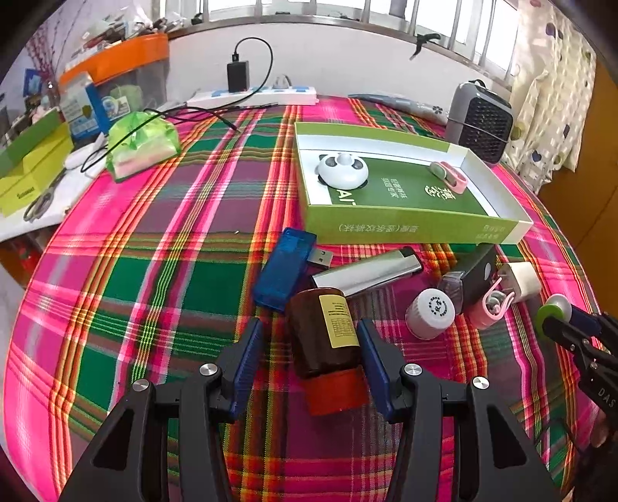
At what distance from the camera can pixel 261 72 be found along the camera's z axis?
1.544 feet

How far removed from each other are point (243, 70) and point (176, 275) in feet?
1.35

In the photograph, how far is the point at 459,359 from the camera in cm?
11.8

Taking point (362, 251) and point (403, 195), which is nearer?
point (362, 251)

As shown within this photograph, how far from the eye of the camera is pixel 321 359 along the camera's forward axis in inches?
3.59

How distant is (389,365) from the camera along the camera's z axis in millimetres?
78

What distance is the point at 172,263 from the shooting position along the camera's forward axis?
0.483 ft

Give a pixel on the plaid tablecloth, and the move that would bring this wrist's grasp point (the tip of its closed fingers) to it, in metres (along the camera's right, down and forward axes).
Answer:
(174,278), offset (-0.089, -0.025, 0.010)

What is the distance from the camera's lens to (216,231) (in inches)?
6.58

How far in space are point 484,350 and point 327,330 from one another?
0.387 feet

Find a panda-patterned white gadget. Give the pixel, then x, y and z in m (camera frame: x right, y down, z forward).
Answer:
(343, 169), at (0.030, -0.081, 0.194)

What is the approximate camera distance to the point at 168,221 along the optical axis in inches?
6.77

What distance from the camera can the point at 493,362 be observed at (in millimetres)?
114

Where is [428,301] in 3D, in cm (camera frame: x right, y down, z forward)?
(6.8, 2.2, 12.2)

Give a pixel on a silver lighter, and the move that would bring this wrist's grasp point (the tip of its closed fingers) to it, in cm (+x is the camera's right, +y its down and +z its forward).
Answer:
(367, 272), offset (3.6, -2.9, 1.1)

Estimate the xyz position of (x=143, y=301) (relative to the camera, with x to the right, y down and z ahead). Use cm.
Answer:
(-10.8, 2.5, 12.8)

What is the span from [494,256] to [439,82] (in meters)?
0.68

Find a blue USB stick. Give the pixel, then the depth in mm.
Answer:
(283, 270), 132 mm

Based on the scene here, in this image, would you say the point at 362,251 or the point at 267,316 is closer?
the point at 267,316

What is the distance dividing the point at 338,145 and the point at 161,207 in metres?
0.20

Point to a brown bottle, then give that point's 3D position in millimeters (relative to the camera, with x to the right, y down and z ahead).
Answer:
(322,334), at (6, 30, 97)

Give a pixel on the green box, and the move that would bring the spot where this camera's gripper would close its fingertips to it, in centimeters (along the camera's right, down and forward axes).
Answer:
[405,228], offset (6.8, -5.9, 2.4)

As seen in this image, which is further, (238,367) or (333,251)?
(333,251)
